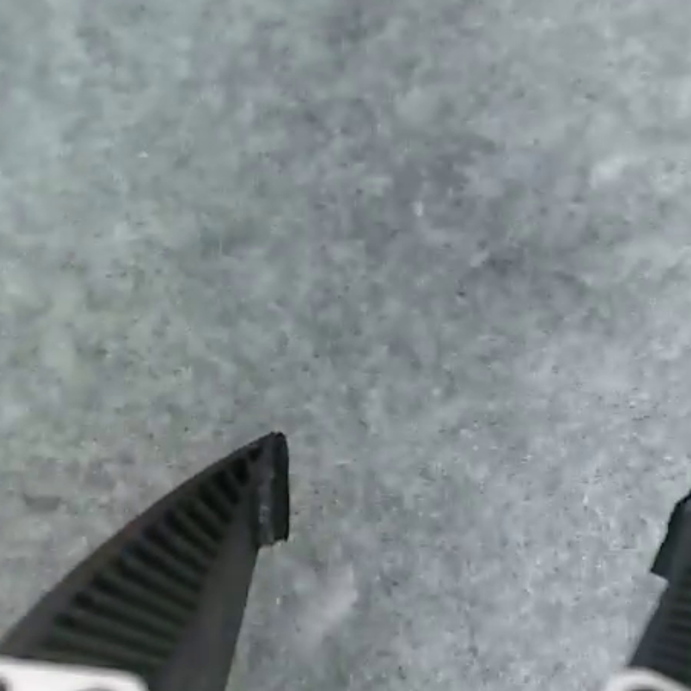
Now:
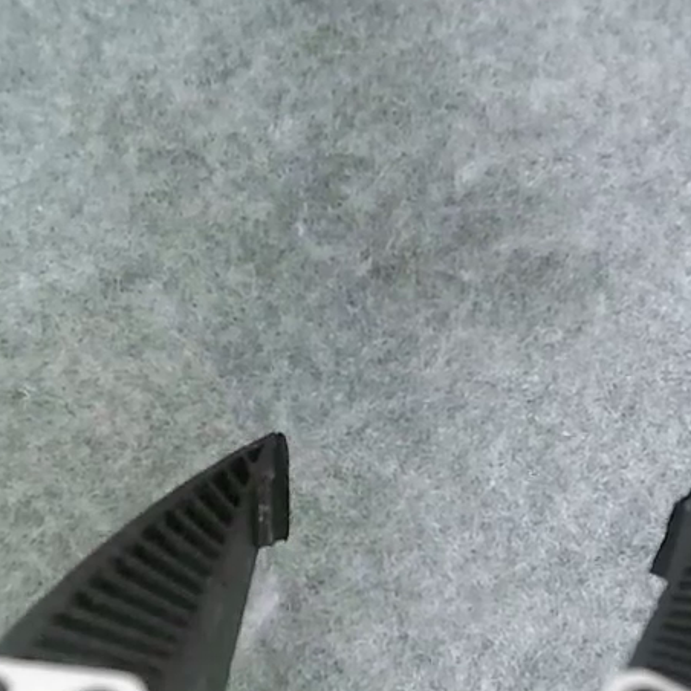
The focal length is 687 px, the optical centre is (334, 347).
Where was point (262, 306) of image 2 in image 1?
[367, 286]
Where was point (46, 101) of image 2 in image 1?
[164, 41]
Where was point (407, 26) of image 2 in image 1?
[559, 1]
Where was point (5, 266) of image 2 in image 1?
[102, 214]
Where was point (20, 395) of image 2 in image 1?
[103, 351]
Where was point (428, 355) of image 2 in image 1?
[537, 359]
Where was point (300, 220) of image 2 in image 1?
[418, 199]
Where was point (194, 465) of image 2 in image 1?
hidden
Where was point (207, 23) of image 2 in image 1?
out of view
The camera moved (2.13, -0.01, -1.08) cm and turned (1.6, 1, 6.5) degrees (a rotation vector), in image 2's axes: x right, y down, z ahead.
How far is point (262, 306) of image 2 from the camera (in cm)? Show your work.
Match in image 1: (367, 286)
Lens distortion: small
With the camera's turn undone = (367, 286) rotated by (-1.6, -1, -6.5) degrees = (349, 303)
Parallax in x = 349 − 262 = 87 px
Pixels from centre = 349 − 334 = 15 px
Depth = (focal length × move right − pixels from centre × move ahead) / parallax = (687 × 2.13 − 15 × (-1.08)) / 87 = (1463.31 − (-16.2)) / 87 = 1479.51 / 87 = 17.0 cm
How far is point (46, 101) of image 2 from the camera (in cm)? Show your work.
Match in image 1: (164, 41)
Lens distortion: small
With the camera's turn undone = (164, 41) rotated by (-1.6, -1, -6.5) degrees = (121, 84)
Parallax in x = 121 − 46 = 75 px
Pixels from centre = 121 − 334 = -213 px
Depth = (focal length × move right − pixels from centre × move ahead) / parallax = (687 × 2.13 − (-213) × (-1.08)) / 75 = (1463.31 − 230.04) / 75 = 1233.27 / 75 = 16.4 cm
